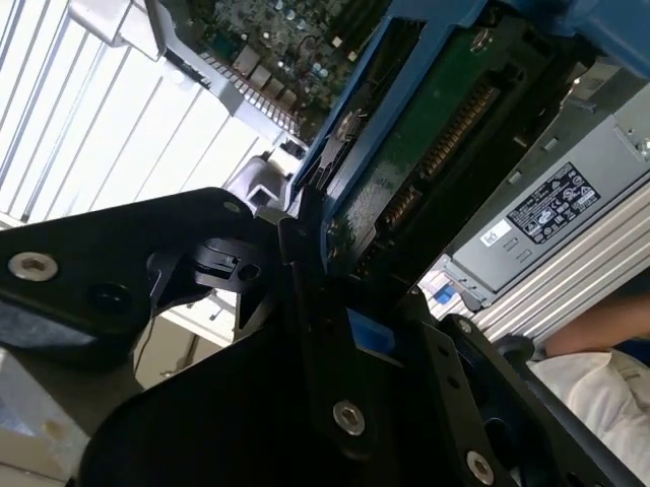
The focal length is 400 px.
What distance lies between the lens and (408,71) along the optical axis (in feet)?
0.381

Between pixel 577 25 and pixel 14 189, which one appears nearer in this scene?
pixel 577 25

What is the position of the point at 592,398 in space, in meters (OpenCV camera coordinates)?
(0.510, 0.297, 0.754)

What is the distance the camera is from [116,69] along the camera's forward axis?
436 millimetres

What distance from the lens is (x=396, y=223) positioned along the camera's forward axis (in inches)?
4.24

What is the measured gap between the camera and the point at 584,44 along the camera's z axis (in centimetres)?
8.4

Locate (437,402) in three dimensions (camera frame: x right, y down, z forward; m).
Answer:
(0.023, 0.032, 0.081)

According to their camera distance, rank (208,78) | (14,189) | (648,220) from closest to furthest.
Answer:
(208,78) < (14,189) < (648,220)

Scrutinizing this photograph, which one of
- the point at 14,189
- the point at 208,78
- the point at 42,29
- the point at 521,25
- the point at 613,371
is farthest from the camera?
the point at 613,371

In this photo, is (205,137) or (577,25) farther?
(205,137)

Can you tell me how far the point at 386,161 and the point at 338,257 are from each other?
0.103ft

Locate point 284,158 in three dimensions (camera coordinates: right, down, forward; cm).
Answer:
(-4.7, -10.0, 48.9)

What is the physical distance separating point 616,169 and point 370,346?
330mm

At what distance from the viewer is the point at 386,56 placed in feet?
0.478

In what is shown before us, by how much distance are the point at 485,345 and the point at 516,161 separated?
0.171ft

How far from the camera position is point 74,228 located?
3.10 inches

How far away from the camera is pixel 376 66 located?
15.0cm

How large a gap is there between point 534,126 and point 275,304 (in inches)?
2.90

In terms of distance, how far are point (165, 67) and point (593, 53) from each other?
286mm

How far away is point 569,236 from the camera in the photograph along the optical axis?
36.1 cm

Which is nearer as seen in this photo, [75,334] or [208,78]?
[75,334]

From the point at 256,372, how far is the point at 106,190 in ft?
1.697

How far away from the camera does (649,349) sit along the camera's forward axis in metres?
0.983
